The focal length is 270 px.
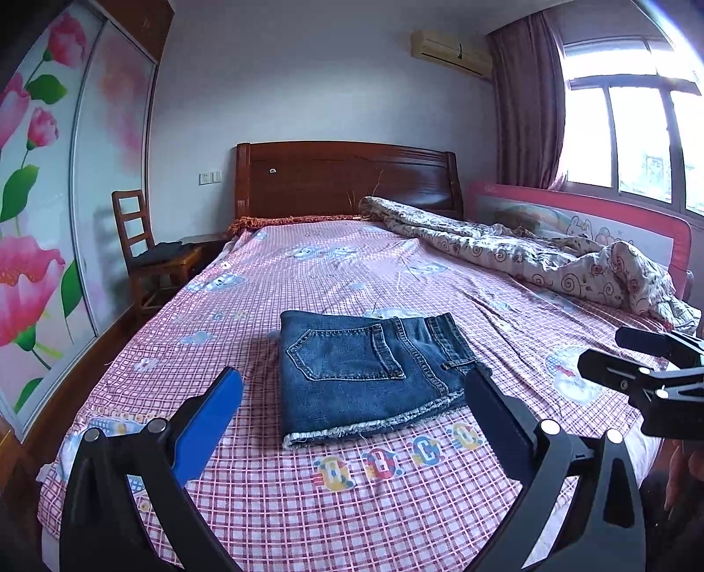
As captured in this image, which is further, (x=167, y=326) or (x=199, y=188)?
(x=199, y=188)

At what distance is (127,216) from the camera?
103.7 centimetres

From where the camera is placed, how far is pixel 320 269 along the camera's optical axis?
2.714 ft

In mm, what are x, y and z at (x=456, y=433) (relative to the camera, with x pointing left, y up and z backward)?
(-113, -147, -251)

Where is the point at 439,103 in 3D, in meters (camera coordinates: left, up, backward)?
(-0.774, 1.712, -1.858)

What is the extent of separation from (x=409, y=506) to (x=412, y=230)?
4.043 ft

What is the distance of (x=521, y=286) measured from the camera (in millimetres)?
674

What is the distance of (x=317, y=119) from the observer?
1.70 metres

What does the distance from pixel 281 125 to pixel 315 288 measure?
1.64 m

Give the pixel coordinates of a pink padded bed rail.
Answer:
(585,220)

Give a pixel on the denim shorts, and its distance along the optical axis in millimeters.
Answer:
(370,374), 308 millimeters

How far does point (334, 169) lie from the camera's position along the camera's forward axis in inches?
71.12

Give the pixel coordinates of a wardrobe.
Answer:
(44, 185)

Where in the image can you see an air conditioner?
[453,53]

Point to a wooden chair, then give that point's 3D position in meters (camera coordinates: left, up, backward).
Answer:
[136, 216], at (1.239, 0.461, -1.142)

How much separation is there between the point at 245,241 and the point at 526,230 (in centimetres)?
159.9

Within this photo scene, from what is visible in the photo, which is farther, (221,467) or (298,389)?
(298,389)

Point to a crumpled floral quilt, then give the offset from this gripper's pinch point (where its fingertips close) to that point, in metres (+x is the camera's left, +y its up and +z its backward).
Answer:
(528,255), offset (-0.581, 0.170, -0.618)

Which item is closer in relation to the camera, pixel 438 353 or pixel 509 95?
pixel 438 353

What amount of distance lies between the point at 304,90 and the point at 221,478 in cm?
224.2

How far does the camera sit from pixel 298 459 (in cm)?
22.2

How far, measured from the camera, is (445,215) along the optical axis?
2.03 meters

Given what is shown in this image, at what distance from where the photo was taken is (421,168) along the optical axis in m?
1.98
